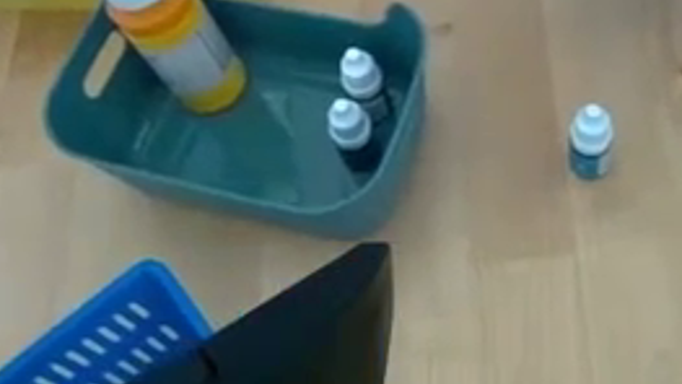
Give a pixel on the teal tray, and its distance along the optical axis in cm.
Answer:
(151,146), 42.9 cm

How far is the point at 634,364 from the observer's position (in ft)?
1.098

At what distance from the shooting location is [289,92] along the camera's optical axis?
0.426 meters

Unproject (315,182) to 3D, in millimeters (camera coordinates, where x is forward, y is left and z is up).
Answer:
(401, 10, 5)

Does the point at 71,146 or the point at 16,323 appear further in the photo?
the point at 16,323

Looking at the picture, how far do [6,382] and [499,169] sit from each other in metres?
0.214

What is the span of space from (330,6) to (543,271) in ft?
0.599

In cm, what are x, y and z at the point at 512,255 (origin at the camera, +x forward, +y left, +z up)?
(36.7, -7.6, -2.8)

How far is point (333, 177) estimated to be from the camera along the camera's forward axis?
40.0cm

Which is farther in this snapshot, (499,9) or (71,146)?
(499,9)

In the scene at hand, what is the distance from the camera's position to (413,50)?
1.229ft

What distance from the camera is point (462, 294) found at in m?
0.365

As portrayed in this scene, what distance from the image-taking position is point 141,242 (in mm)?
414

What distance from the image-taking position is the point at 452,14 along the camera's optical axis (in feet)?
1.397

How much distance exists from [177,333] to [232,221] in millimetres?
58

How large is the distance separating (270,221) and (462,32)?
0.136 metres

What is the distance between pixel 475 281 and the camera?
1.201 feet

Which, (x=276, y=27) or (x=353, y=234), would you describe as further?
(x=276, y=27)
